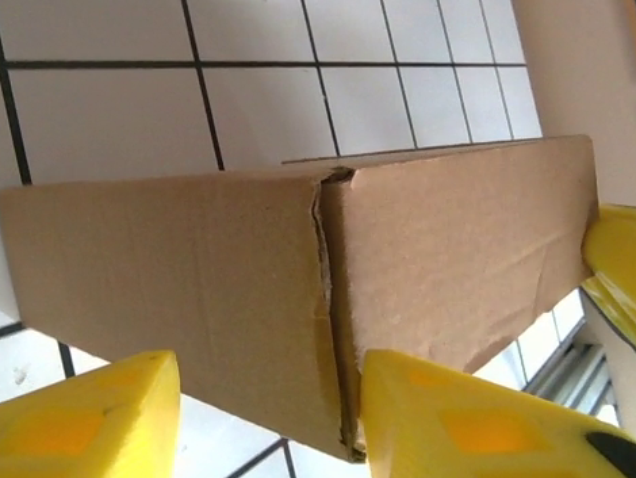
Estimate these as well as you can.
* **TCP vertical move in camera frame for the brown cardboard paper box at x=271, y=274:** Up.
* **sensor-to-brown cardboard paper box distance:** 0.10 meters.
